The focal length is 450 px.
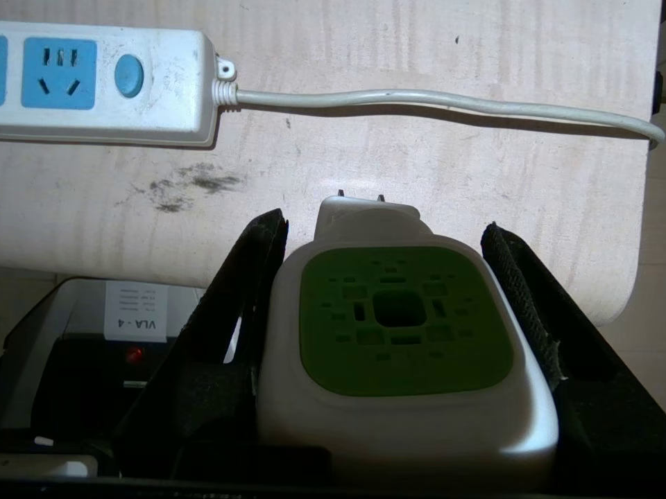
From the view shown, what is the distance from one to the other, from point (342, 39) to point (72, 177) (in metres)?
0.183

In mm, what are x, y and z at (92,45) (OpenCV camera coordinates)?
(-129, -110, 244)

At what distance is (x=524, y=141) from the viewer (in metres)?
0.245

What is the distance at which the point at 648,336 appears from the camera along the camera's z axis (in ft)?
3.329

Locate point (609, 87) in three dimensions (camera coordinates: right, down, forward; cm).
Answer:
(15.3, -9.0, 24.2)

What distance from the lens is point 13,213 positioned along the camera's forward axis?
0.279 m

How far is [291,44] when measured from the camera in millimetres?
257

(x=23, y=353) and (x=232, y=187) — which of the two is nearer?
(x=232, y=187)

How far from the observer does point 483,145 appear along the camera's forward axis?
0.807 ft

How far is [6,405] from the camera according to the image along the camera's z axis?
75.7cm

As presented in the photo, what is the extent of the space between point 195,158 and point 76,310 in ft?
2.080

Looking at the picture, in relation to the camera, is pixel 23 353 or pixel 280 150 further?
pixel 23 353

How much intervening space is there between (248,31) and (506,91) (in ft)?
0.490

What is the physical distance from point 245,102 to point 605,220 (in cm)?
21.1

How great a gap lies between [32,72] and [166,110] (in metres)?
0.077

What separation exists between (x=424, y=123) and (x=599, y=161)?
0.324ft

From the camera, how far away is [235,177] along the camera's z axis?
0.882 feet

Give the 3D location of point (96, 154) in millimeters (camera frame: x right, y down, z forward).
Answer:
(-145, -58, 279)

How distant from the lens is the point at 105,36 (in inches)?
9.63

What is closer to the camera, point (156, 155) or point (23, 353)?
point (156, 155)

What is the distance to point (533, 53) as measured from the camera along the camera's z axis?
245 millimetres
